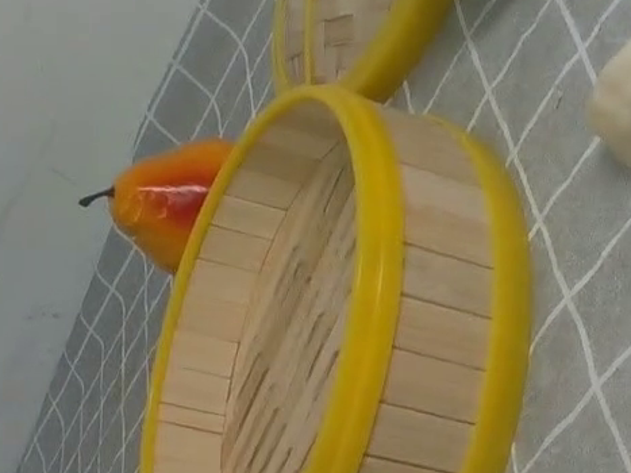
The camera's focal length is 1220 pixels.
Is the point at (580,281) or the point at (329,150) the nearer one?
[A] the point at (329,150) [B] the point at (580,281)
B
Is the point at (88,114) more in the foreground than the point at (570,449)?
[A] Yes [B] No
B
Could you work out the distance between the point at (200,41) and the point at (329,150)?
[A] 16.0 centimeters [B] 31.9 centimeters
B
the point at (200,41) further than 62 centimeters from cam
[A] Yes [B] No
A
What distance is the point at (84,72) from the camera at?
[A] 46.2 centimeters [B] 86.4 centimeters
B
How long would a straight line from the point at (570,449) to the point at (451,300) be?
[A] 6.2 centimeters [B] 13.0 centimeters
A
What is the depth value of the point at (451,300)?
[A] 40.5 centimeters [B] 25.3 centimeters [C] 64.9 centimeters [D] 15.8 centimeters
A
Please determine how far apart the point at (88,114) and the point at (84,72) are.
[A] 10.3 centimeters [B] 2.1 centimeters [C] 6.1 centimeters [D] 3.6 centimeters
D
